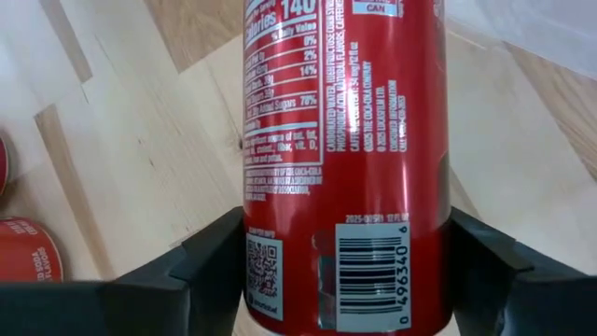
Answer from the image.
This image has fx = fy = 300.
Query: how far is pixel (x=534, y=189) from the toppled red can seen at (x=345, y=140) in real life
[cm] Tell me briefly.
Result: Roughly 9.8cm.
Query: Estimate the distance between the camera and the toppled red can seen at (x=345, y=140). [cm] Tell me briefly.
Result: That's 6.8cm.
Query: Please report the distance between the lens and pixel (x=85, y=81). [cm] Tell me briefly.
Result: It's about 16.0cm away.
